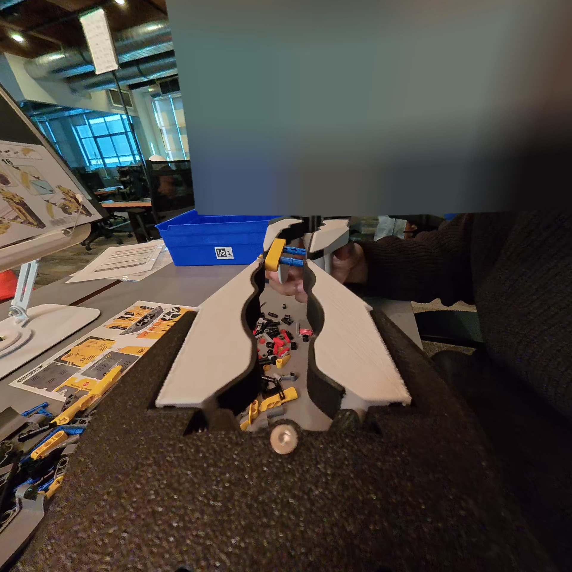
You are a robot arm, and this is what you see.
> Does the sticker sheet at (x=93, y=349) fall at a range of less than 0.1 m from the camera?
no
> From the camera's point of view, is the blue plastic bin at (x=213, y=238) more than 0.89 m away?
no
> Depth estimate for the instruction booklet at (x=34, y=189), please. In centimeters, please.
33.9 cm
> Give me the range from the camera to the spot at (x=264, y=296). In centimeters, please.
42.6 cm
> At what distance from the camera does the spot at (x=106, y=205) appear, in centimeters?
223.6 cm
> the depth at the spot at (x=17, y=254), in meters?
0.293 m
